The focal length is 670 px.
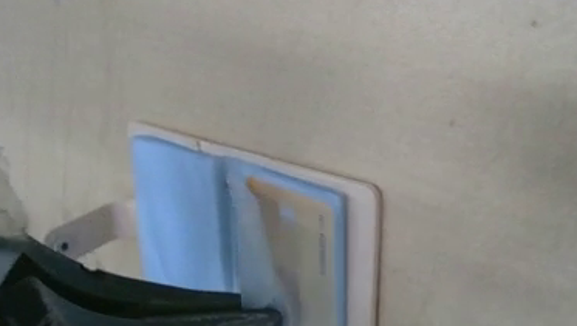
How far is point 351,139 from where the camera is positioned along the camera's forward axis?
0.810 ft

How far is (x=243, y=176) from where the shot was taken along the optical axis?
0.292 m

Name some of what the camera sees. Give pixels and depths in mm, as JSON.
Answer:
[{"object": "holder", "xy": [362, 244], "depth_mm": 253}]

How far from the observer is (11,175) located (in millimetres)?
484

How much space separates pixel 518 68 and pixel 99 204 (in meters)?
0.275

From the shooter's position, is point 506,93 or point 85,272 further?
point 85,272

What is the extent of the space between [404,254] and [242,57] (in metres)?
0.105

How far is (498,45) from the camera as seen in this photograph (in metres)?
0.195

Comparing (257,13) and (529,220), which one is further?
(257,13)

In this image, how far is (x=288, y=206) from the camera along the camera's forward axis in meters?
0.275

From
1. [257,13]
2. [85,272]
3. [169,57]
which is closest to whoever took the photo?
[85,272]

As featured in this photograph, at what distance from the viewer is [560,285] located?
194 millimetres

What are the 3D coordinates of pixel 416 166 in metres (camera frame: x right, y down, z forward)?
(0.044, 0.001, 0.227)

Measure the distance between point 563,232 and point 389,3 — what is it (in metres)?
0.093

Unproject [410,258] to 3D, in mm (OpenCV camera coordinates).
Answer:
(44, 34, 237)

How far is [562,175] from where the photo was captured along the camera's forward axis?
0.614ft

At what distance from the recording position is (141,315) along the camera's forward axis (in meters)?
0.226
